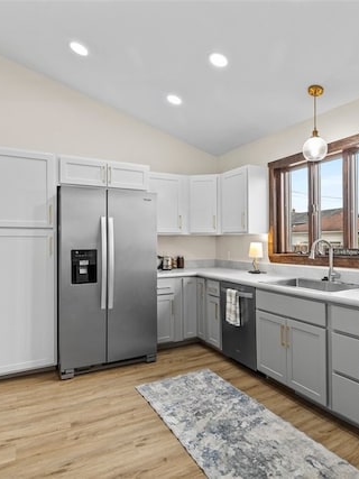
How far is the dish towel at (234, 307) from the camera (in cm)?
338.1
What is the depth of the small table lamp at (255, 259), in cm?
403.1
